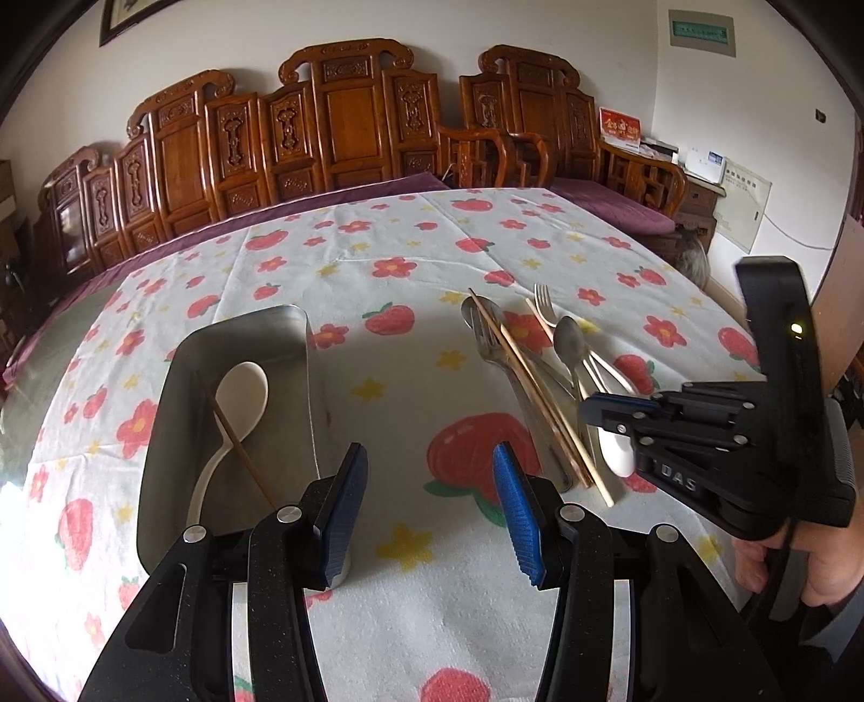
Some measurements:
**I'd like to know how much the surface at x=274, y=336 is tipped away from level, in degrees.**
88°

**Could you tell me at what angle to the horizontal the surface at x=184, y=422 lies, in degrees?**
89°

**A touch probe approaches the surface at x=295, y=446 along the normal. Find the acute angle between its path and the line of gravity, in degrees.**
1°

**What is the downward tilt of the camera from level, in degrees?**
43°

